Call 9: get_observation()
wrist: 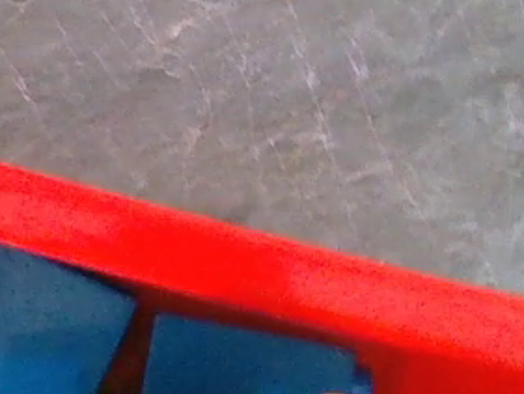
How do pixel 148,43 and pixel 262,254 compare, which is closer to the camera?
Pixel 262,254.
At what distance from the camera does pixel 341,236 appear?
17.7 cm.
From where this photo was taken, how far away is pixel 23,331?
13.3 cm.
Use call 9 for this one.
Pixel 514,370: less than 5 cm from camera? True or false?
False.
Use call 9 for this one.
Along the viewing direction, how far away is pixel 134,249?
9.4 cm.
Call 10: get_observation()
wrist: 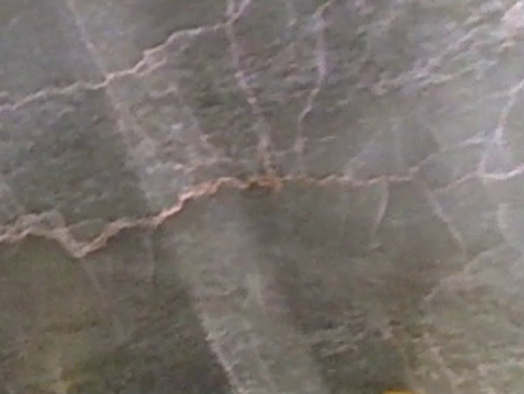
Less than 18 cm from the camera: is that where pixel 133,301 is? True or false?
True.
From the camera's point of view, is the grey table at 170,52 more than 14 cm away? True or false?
False.
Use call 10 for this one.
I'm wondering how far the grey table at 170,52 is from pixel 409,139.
3.0 cm.
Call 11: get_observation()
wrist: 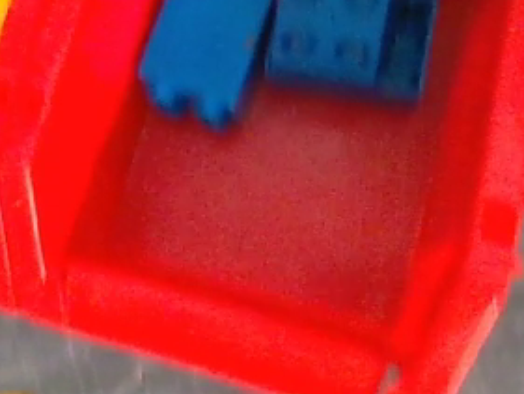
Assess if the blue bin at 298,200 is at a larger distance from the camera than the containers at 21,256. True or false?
True.
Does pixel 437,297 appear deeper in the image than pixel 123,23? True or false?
False.
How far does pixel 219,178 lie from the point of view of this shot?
24.8 cm.
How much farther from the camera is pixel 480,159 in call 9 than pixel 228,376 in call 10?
8.7 cm.
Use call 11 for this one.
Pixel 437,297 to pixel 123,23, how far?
11.4 cm.
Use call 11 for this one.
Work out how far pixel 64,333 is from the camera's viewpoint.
24.7 cm.
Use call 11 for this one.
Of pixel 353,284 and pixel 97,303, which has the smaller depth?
Pixel 97,303.
